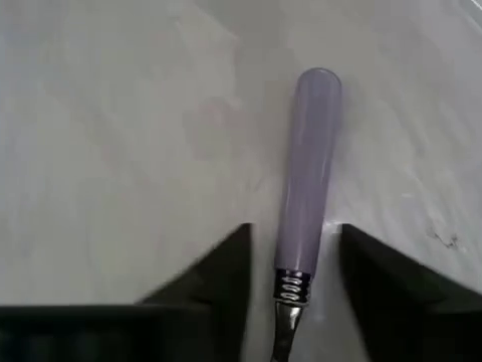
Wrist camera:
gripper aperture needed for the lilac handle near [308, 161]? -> It measures about 12 millimetres.
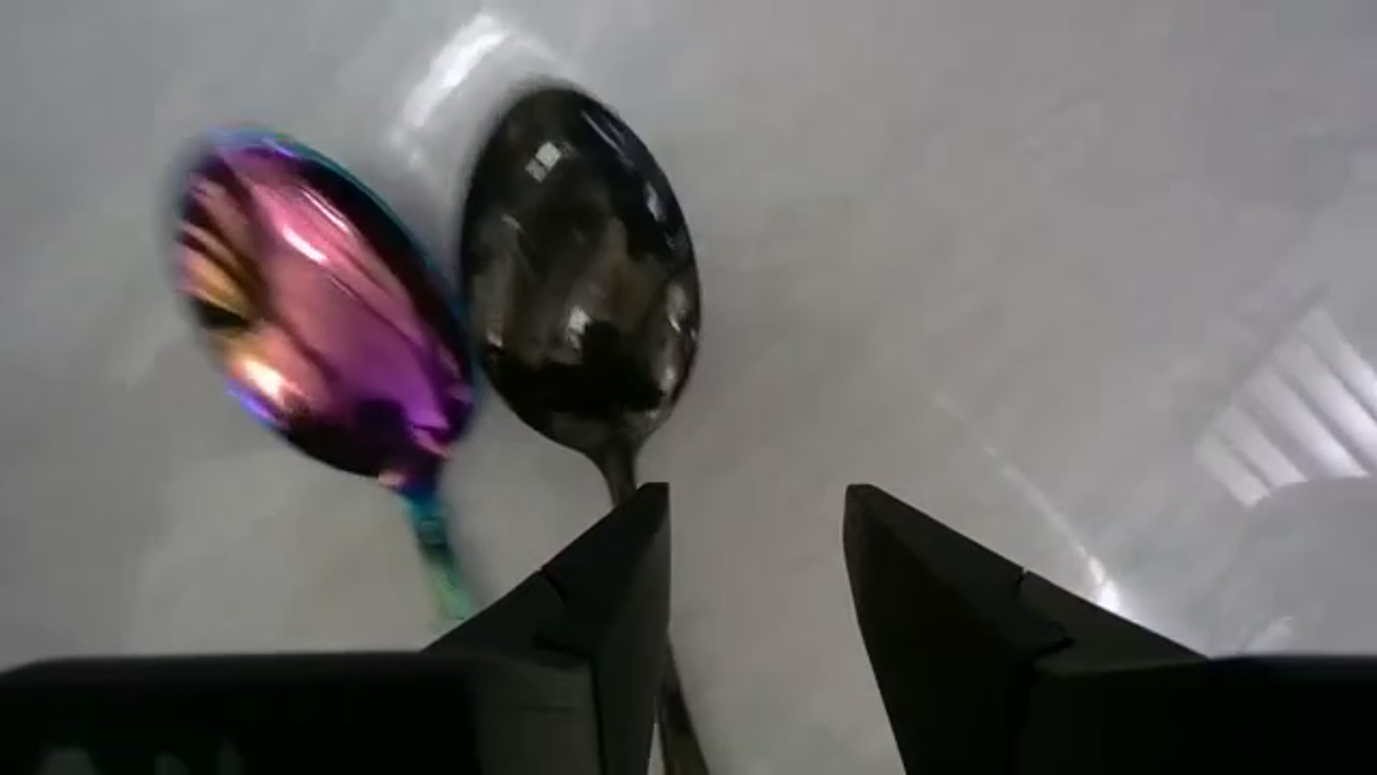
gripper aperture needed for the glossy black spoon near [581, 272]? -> It measures about 49 millimetres.
